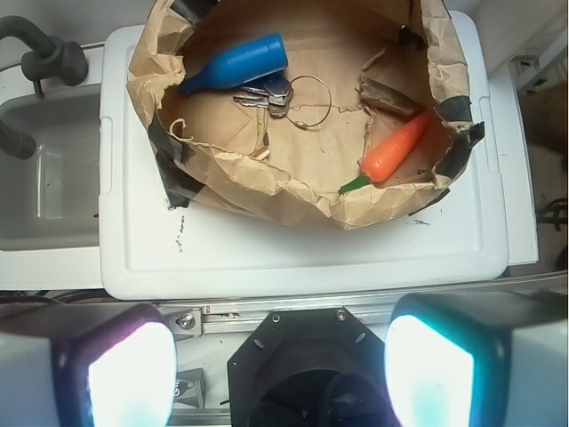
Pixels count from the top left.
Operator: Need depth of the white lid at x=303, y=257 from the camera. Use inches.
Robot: Depth: 11.4 in.
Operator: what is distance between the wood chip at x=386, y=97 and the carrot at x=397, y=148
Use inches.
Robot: Roughly 2.3 in.
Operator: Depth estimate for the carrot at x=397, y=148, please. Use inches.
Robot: Maybe 10.7 in.
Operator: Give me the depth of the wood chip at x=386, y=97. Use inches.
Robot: Close to 11.3 in.
